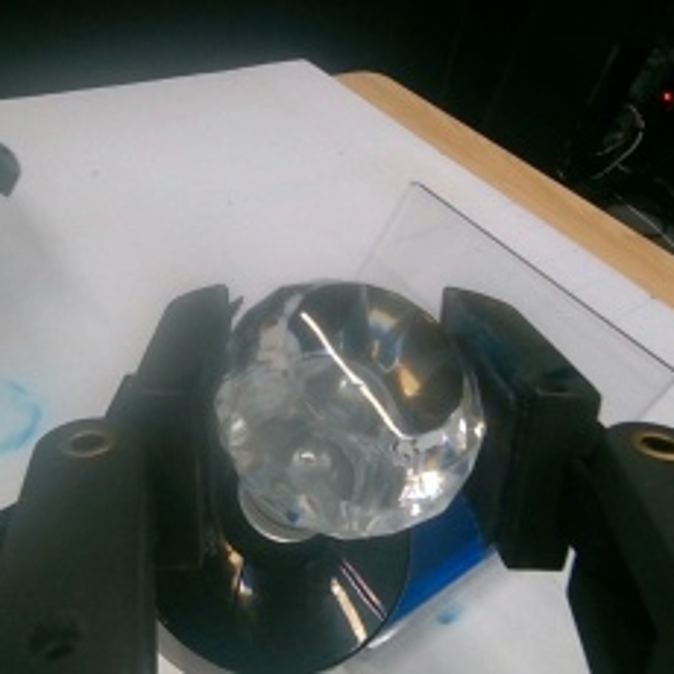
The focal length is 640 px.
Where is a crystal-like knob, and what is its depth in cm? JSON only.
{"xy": [347, 400], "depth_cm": 8.1}
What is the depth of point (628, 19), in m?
1.388
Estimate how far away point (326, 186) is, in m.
0.457
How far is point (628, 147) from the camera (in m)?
1.794
